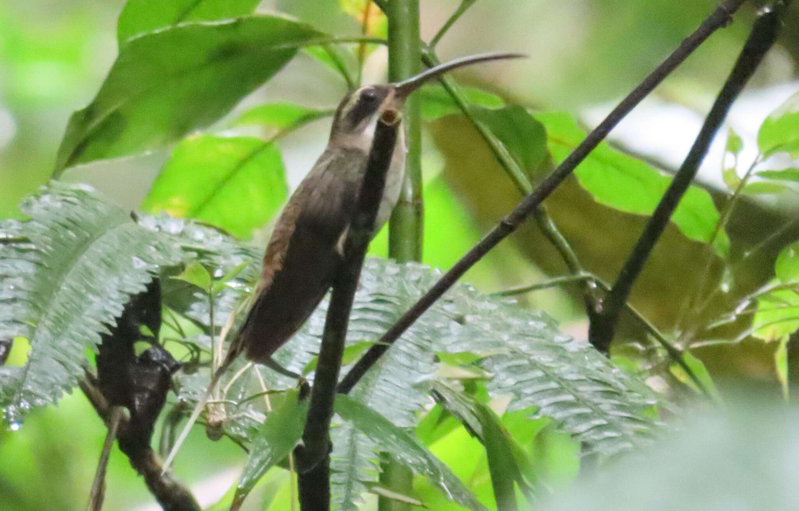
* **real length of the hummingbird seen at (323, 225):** 0.147 m
